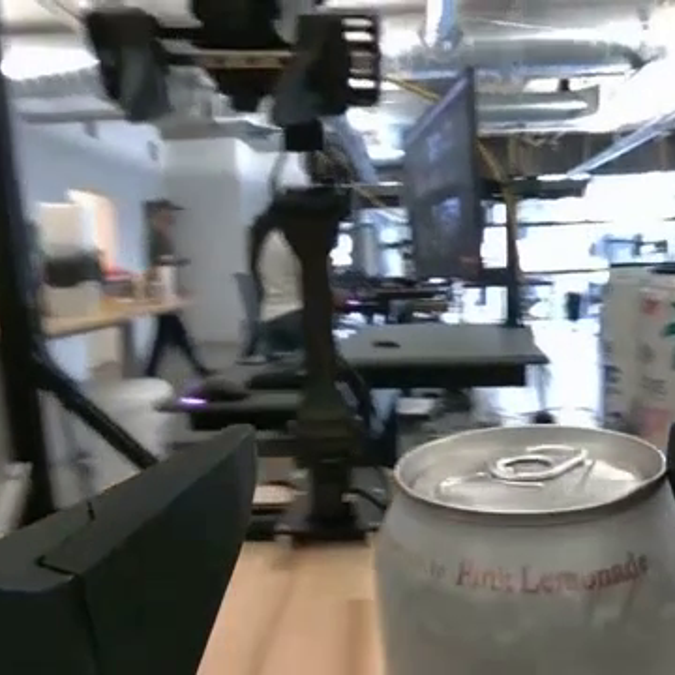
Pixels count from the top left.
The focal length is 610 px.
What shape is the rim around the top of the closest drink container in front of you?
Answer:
The rim is round, looking like an oval from this angle.
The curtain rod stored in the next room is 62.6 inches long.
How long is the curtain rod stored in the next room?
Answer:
62.6 inches
what's the in-plane offset to the can located at (539,544) from the tool tip's line
Answer:
right: 1.2 cm, then down: 1.6 cm
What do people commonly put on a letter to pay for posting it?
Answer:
A postage stamp
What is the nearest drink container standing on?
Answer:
A light wooden surface
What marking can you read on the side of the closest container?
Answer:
The words "Pink Lemonade"
